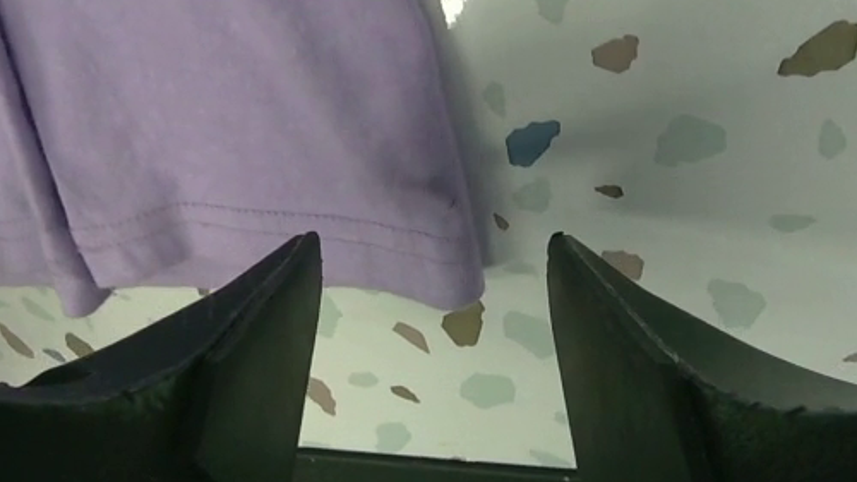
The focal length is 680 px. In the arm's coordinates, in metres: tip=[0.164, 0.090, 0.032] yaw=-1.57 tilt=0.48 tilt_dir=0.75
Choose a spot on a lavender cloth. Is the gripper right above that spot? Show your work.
Lavender cloth: pixel (156, 54)
Where the gripper would land: (457, 201)
Error right in the image ≈ -0.086 m
Error up in the image ≈ 0.025 m
Image right, in the arm's axes = (cos(yaw), sin(yaw)) = (cos(-1.57), sin(-1.57)) = (0.001, -1.000)
Image up, in the arm's axes = (-sin(yaw), cos(yaw)) = (1.000, 0.001)
Move = error right × image right + error up × image up = -0.086 × (0.001, -1.000) + 0.025 × (1.000, 0.001) = (0.025, 0.086) m
Goal = tip + move = (0.164, 0.090) + (0.025, 0.086) = (0.189, 0.176) m
Length of the move = √(0.025² + 0.086²) = 0.090 m
Lined up (within 0.02 m)? 0.090 ≥ 0.02, so no
